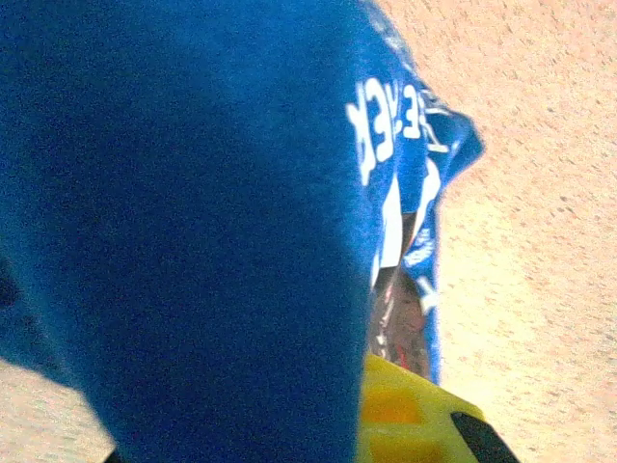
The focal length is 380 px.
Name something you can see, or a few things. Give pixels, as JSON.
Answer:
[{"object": "blue t-shirt", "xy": [194, 222]}]

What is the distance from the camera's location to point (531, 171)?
0.918ft

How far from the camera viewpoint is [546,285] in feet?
0.887

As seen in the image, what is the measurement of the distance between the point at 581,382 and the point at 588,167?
0.518 feet

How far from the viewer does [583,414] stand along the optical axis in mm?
261

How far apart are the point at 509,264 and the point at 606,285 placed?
0.245 ft

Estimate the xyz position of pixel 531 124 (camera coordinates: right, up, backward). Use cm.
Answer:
(17.1, 8.1, -28.4)

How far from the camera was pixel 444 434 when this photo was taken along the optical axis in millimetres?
56

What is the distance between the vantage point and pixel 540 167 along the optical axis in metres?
0.280

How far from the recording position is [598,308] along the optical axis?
0.886ft

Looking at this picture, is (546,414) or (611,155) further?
(611,155)

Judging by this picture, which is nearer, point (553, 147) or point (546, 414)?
point (546, 414)

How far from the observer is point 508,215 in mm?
275

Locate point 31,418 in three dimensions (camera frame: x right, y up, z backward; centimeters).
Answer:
(-18.4, -12.4, -24.6)

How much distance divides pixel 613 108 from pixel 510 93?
0.270 ft

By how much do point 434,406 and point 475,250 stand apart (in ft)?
0.757

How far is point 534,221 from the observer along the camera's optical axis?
27.5 centimetres
